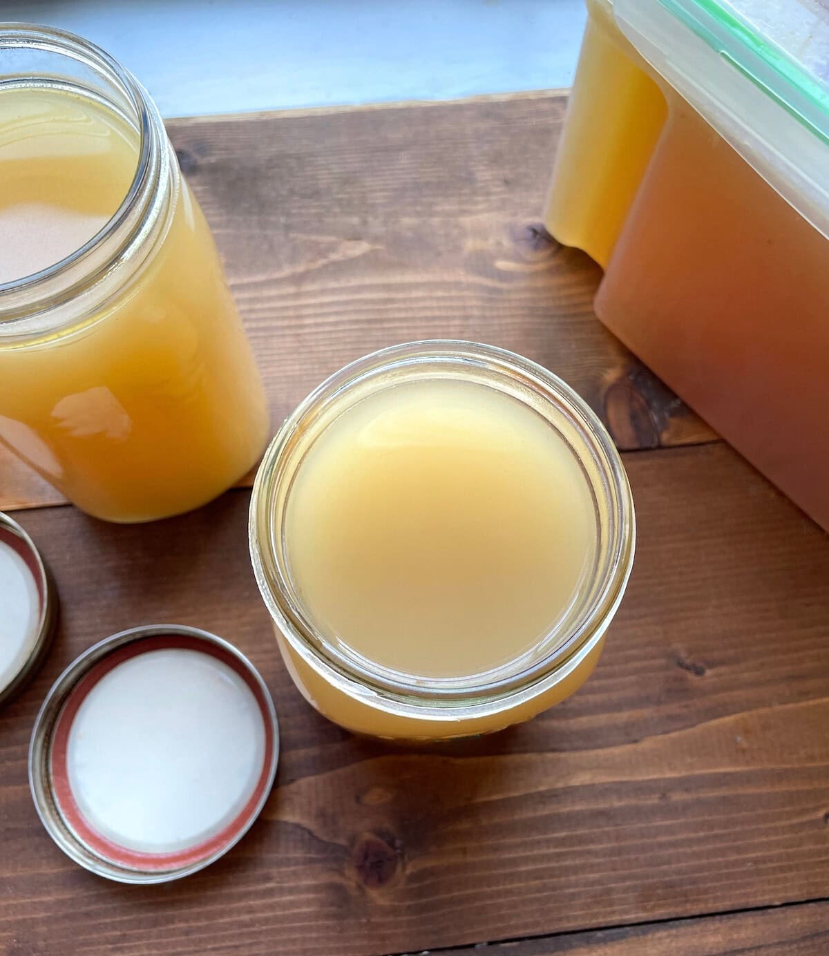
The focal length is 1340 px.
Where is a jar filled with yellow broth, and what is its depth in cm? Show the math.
Location: (442, 542)
Endpoints: (396, 737), (485, 347)
Span in the image = √((485 - 396)² + (737 - 347)²) = 400 px
Real span ≈ 10.0 cm
Distance from the camera = focal length × real span / span in the image = 1340 × 10.0 / 400 = 33.5 cm
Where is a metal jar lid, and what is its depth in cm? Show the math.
Location: (153, 754)
Endpoints: (80, 863), (228, 644)
Span in the image = √((228 - 80)² + (863 - 644)²) = 264 px
Real span ≈ 7.6 cm
Distance from the camera = focal length × real span / span in the image = 1340 × 7.6 / 264 = 38.6 cm
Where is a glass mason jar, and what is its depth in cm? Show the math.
Location: (445, 697)
Endpoints: (398, 737), (493, 347)
Span in the image = √((493 - 398)² + (737 - 347)²) = 401 px
Real span ≈ 9.9 cm
Distance from the camera = focal length × real span / span in the image = 1340 × 9.9 / 401 = 33.1 cm
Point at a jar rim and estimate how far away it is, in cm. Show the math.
Location: (441, 686)
Endpoints: (249, 532), (633, 520)
Span in the image = √((633 - 249)² + (532 - 520)²) = 384 px
Real span ≈ 9.3 cm
Distance from the camera = focal length × real span / span in the image = 1340 × 9.3 / 384 = 32.5 cm
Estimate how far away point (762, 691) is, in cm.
40.2
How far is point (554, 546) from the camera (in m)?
0.335
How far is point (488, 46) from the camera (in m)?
0.517
